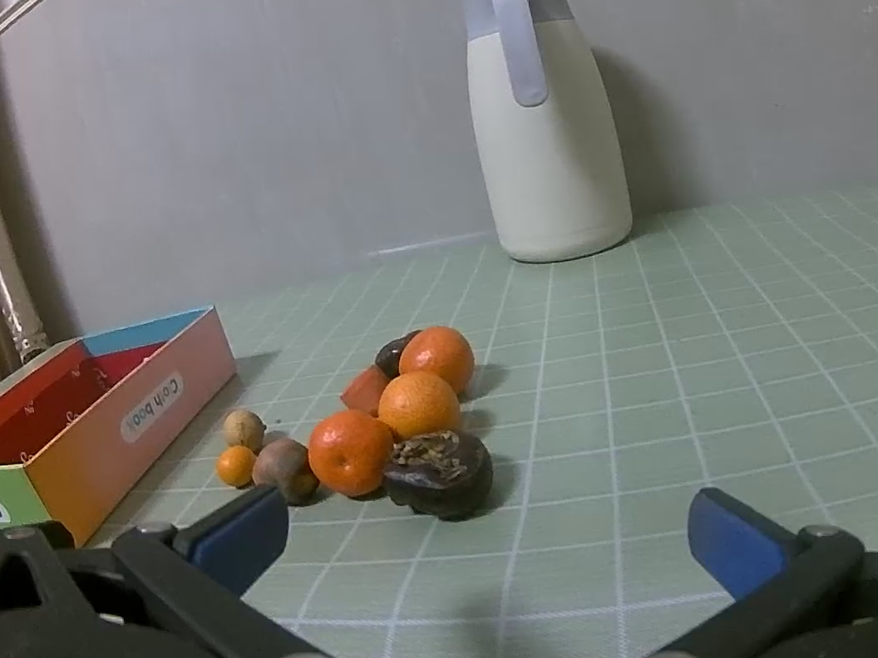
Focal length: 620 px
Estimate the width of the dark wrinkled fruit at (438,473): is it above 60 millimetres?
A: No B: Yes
A
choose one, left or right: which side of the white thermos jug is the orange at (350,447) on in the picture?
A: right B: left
B
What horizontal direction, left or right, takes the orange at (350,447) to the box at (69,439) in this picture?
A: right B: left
B
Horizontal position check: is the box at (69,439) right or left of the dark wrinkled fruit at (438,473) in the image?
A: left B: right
A
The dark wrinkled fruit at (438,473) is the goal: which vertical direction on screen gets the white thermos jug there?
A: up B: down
B
